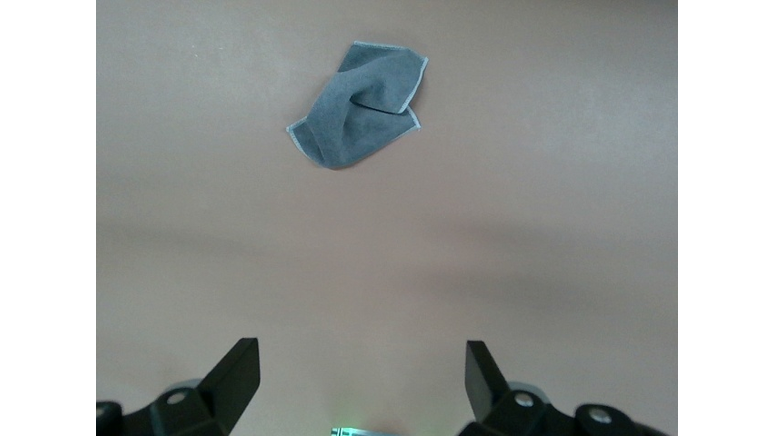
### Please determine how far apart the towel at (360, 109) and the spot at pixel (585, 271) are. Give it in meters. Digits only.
0.456

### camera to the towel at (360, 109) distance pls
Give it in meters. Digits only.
0.514

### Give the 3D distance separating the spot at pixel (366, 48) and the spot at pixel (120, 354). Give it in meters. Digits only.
0.684

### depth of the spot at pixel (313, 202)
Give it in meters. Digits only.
0.565

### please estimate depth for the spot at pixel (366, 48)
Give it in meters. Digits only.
0.508

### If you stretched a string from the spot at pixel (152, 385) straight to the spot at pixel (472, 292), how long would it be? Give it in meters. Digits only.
0.614

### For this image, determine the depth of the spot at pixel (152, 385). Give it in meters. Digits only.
0.649

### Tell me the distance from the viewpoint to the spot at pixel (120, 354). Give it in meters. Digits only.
0.633

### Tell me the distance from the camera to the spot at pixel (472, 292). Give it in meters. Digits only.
0.601

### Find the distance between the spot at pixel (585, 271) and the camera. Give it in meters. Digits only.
0.591

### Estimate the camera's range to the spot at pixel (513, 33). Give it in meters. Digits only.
0.504

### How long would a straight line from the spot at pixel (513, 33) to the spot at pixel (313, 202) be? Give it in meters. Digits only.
0.391

